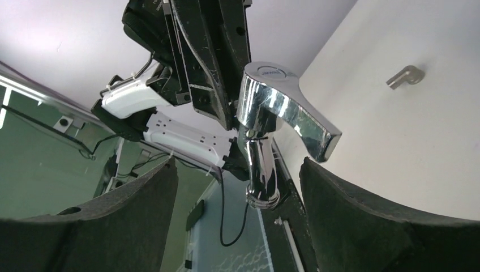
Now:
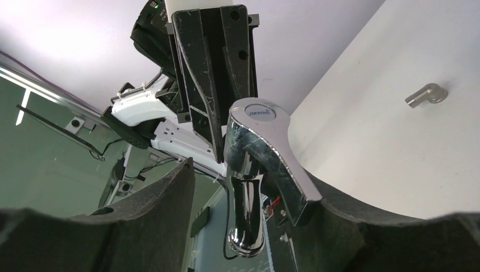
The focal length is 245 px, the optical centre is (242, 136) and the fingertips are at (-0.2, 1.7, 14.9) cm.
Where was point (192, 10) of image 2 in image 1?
out of view
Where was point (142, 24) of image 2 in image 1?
[133, 7]
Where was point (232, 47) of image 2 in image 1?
[229, 24]
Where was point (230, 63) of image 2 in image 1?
[229, 38]
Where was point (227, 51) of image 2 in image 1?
[225, 28]
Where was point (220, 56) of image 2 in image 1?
[218, 34]
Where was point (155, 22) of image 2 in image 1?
[146, 5]
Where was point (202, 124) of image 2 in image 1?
[203, 102]
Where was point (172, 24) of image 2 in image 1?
[169, 3]
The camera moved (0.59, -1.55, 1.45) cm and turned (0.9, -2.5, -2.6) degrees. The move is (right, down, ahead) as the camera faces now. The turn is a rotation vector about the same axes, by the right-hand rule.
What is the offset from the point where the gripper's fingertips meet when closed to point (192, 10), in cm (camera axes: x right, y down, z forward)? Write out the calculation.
In image 1: out of view, so can't triangulate
Depth by eye: about 18.8 cm
Right of the camera = (x - centre x) * depth / focal length = (192 - 242) * 18.8 / 245 = -3.8 cm
Down from the camera = (y - centre y) * depth / focal length = (10 - 136) * 18.8 / 245 = -9.7 cm
Offset = (right, down, depth) - fingertips = (-3.8, -9.7, 18.8) - (-0.2, 1.7, 14.9) = (-3.6, -11.4, 3.9) cm
Between the fingers? no
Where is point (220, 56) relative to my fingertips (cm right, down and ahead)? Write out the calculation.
In image 1: (218, 34)
Lens distortion: too large to triangulate
Depth by eye: about 20.5 cm
Right of the camera = (x - centre x) * depth / focal length = (220 - 242) * 20.5 / 245 = -1.8 cm
Down from the camera = (y - centre y) * depth / focal length = (56 - 136) * 20.5 / 245 = -6.7 cm
Offset = (right, down, depth) - fingertips = (-1.8, -6.7, 20.5) - (-0.2, 1.7, 14.9) = (-1.6, -8.4, 5.6) cm
Between the fingers? no
